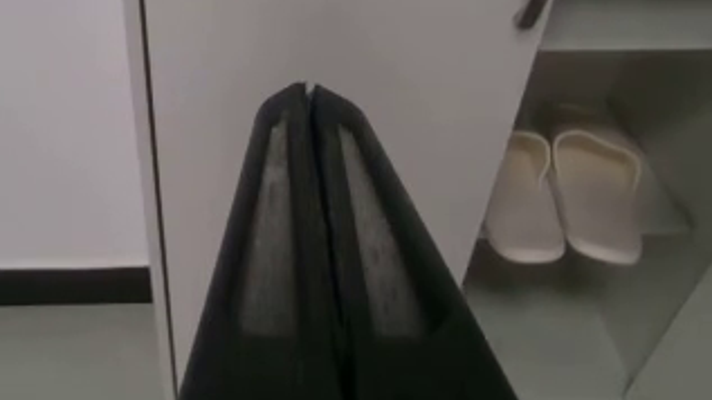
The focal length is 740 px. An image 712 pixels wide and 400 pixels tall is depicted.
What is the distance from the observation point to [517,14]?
16.64 inches

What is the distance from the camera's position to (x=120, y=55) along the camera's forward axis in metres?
0.679

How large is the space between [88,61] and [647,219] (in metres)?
0.539

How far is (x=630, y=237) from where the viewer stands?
2.180ft

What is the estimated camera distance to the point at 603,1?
0.574 meters

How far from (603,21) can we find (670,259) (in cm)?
28.0

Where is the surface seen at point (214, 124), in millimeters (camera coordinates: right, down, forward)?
(-85, -45, 429)

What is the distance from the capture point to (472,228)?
549 mm

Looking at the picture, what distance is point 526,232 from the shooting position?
2.142 feet

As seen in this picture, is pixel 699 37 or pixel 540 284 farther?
pixel 540 284

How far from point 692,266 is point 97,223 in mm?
609

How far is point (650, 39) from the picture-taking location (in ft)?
1.794

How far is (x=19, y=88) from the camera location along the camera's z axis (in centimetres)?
68.8

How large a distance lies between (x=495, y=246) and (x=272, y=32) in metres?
0.318

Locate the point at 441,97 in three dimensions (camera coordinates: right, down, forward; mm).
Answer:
(50, -63, 454)

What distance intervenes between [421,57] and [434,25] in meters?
0.021

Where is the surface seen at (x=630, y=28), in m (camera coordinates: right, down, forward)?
(0.194, -0.125, 0.554)

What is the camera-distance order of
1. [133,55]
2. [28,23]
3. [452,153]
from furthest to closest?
[28,23] → [452,153] → [133,55]

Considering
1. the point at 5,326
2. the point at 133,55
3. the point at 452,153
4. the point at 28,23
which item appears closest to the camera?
the point at 133,55

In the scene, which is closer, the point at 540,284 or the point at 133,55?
the point at 133,55

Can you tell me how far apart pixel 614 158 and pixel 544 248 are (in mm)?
134

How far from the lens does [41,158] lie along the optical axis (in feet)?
2.471

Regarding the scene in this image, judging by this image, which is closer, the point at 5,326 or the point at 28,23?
the point at 28,23
